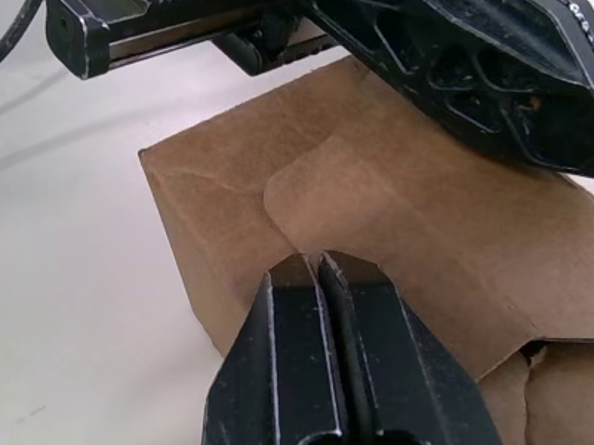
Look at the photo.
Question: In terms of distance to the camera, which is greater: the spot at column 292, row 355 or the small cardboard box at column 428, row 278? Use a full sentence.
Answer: Between the spot at column 292, row 355 and the small cardboard box at column 428, row 278, the one lying at greater depth is the small cardboard box at column 428, row 278.

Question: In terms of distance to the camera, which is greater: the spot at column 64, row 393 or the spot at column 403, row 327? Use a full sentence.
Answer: Between the spot at column 64, row 393 and the spot at column 403, row 327, the one lying at greater depth is the spot at column 64, row 393.

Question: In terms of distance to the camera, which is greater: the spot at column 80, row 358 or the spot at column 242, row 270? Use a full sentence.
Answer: Between the spot at column 80, row 358 and the spot at column 242, row 270, the one lying at greater depth is the spot at column 80, row 358.

